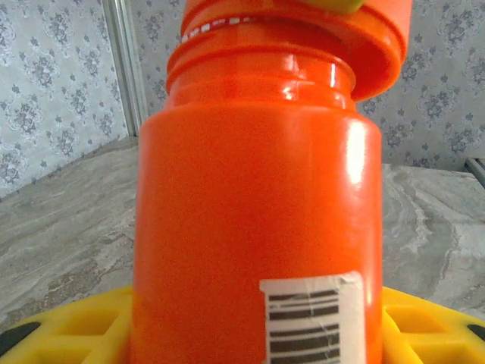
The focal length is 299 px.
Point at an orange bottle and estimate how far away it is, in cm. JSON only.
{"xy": [258, 213], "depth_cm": 4.6}
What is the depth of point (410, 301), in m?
0.069
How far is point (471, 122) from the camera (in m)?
0.544
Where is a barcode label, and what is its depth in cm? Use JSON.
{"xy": [314, 320], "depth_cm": 4.6}
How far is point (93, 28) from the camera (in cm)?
59.8
